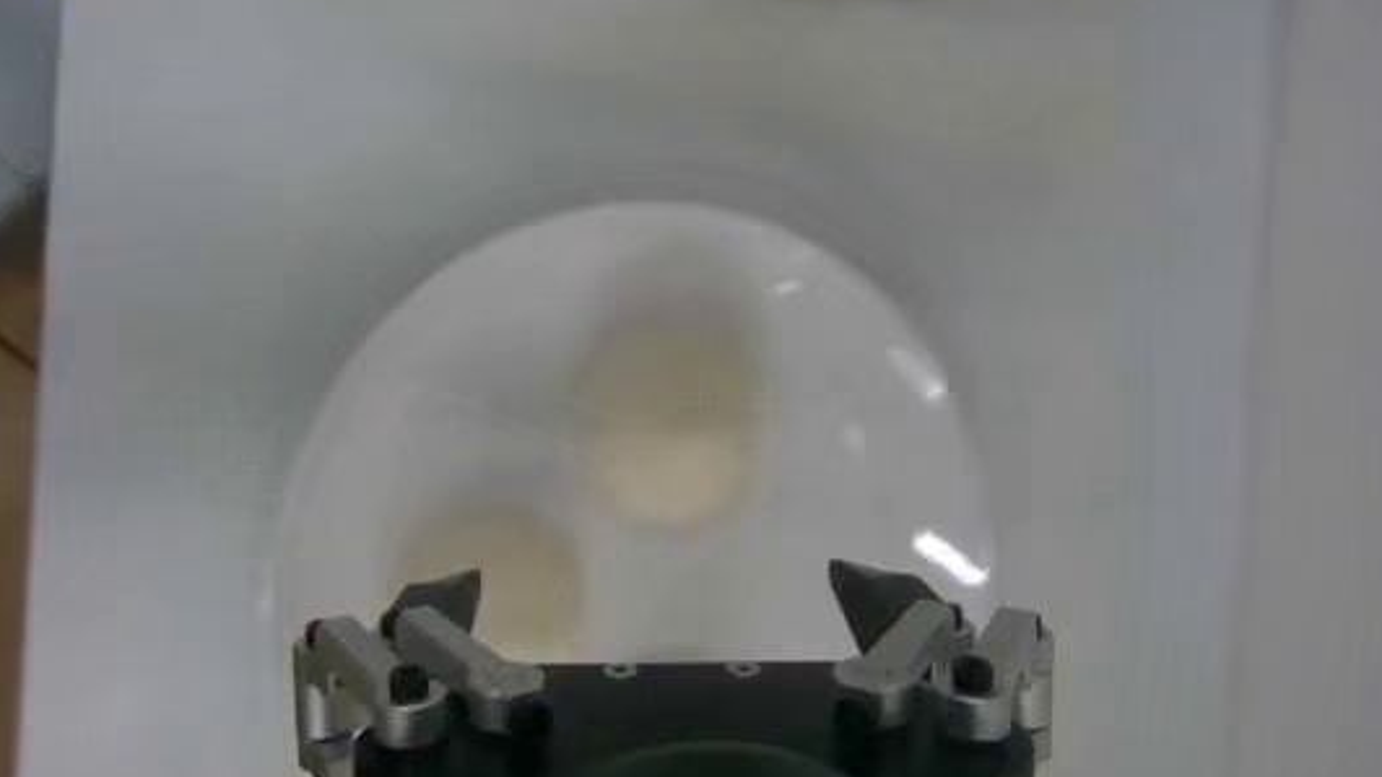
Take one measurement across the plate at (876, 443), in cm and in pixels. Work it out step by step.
Real size ≈ 29.5 cm
Edge pixels: (307, 432), (965, 432)
Size in pixels = 965 - 307 = 658 px
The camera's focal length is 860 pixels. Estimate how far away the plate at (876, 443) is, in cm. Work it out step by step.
Distance = focal length × real size / size in pixels = 860 × 29.5 / 658 = 38.6 cm
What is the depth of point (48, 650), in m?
0.31
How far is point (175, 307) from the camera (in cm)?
31.5
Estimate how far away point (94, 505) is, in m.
0.31
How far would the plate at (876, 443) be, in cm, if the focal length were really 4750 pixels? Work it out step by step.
Distance = focal length × real size / size in pixels = 4750 × 29.5 / 658 = 213.0 cm
